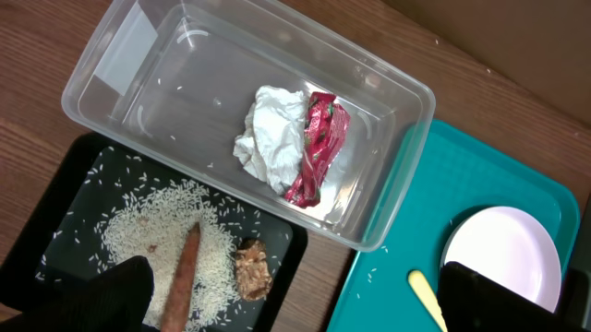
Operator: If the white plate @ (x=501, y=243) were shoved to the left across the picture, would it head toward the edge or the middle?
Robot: the middle
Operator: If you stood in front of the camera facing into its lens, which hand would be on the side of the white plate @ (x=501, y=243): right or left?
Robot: left
